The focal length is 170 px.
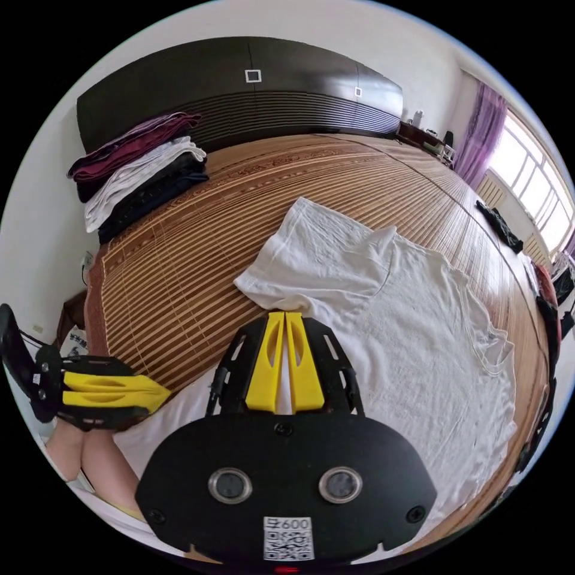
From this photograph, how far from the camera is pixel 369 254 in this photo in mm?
213

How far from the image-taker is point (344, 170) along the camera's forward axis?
333 millimetres

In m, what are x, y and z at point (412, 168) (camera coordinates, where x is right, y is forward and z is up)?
(0.485, 0.420, 0.480)

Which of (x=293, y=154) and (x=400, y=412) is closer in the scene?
(x=400, y=412)

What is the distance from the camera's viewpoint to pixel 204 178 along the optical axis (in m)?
0.32

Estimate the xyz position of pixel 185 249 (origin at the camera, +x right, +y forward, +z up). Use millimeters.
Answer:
(-142, 216, 65)

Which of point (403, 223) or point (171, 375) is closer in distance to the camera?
point (171, 375)

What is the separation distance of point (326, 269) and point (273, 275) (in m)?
0.07

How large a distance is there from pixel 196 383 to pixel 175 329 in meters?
0.07

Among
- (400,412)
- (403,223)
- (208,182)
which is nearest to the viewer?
(400,412)

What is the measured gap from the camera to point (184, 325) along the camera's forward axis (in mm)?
169

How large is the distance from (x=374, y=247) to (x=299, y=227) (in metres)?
0.11

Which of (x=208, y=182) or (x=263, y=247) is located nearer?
(x=263, y=247)

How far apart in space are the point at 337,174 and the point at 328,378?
1.352ft

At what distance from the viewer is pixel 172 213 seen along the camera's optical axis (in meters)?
0.26

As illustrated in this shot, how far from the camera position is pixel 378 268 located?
20.4cm

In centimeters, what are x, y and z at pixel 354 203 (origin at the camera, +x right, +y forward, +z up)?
(12.8, 26.8, 16.7)

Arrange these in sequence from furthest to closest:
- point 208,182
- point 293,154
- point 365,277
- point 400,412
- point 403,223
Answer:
point 293,154 → point 208,182 → point 403,223 → point 365,277 → point 400,412

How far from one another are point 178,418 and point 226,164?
21.68 inches

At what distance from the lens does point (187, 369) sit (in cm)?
14.9

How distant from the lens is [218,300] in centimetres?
18.3

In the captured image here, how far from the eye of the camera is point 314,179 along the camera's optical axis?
303mm

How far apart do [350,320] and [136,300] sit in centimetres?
27.4
